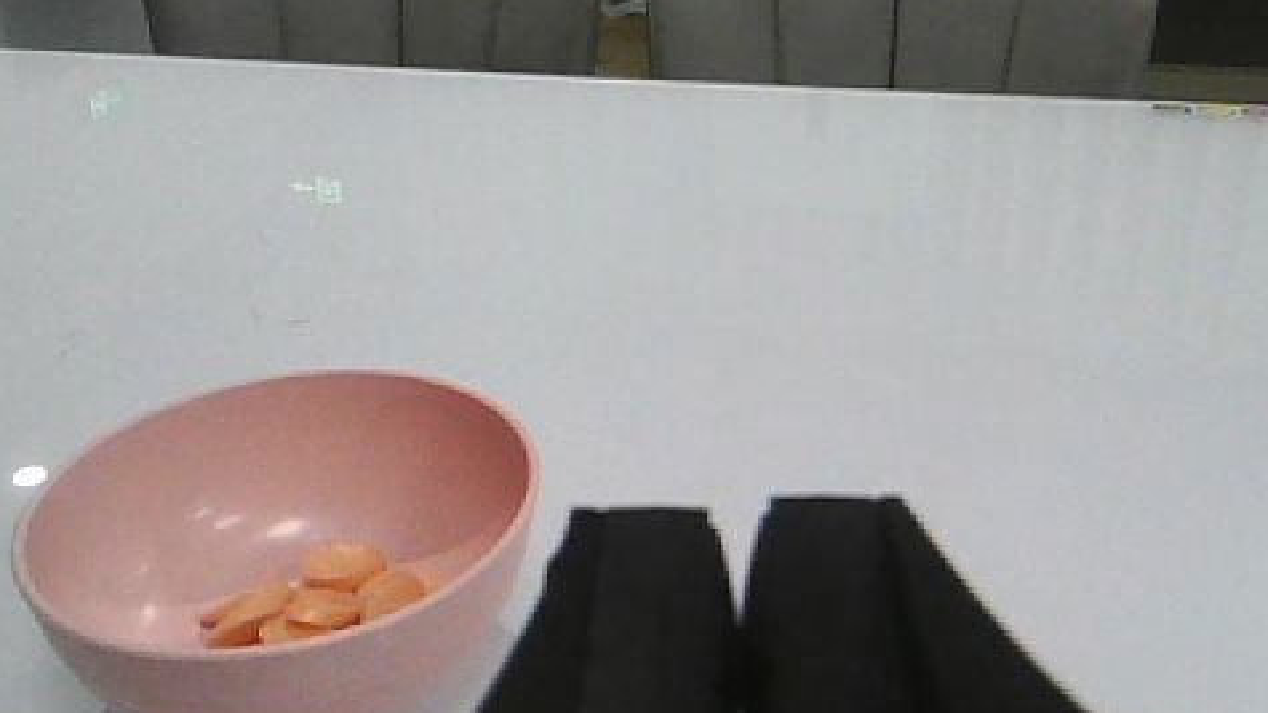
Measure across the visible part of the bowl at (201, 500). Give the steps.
Physical size: about 12.5 cm
Edges: (14, 559), (519, 559)
Apparent size = 519 - 14 = 505 px
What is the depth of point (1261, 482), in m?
0.481
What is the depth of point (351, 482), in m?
0.423
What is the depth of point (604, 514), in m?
0.112
